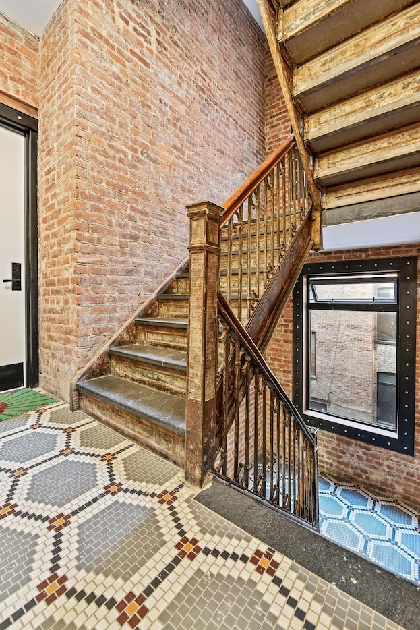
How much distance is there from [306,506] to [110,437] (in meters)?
1.89

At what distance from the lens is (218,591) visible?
900mm

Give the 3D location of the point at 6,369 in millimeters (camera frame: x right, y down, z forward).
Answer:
(-1685, 454, 2460)

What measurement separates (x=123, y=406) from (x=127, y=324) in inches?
34.5

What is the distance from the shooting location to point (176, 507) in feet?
4.11

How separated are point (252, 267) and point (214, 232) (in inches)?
38.5

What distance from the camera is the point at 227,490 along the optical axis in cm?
137

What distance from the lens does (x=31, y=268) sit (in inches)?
99.9

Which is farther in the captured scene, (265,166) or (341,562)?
(265,166)

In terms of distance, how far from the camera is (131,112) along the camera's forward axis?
99.6 inches

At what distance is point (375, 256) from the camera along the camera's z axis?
3.65 metres

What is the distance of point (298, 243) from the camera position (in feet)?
7.89

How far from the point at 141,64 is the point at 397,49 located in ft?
6.94

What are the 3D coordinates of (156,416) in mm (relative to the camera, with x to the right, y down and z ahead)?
(-292, 555, 1635)

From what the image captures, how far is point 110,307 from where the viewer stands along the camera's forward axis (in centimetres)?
242

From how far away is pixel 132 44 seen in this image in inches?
99.2

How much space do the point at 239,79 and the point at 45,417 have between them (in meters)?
4.65

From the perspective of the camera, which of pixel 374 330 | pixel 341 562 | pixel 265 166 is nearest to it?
pixel 341 562

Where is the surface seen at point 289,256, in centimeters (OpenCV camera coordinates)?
(61, -45, 228)

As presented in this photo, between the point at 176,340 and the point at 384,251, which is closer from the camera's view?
the point at 176,340

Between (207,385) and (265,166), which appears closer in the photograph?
(207,385)

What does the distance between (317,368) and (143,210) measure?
4535 mm

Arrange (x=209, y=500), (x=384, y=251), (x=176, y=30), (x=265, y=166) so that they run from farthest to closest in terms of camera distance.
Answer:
(x=384, y=251), (x=176, y=30), (x=265, y=166), (x=209, y=500)
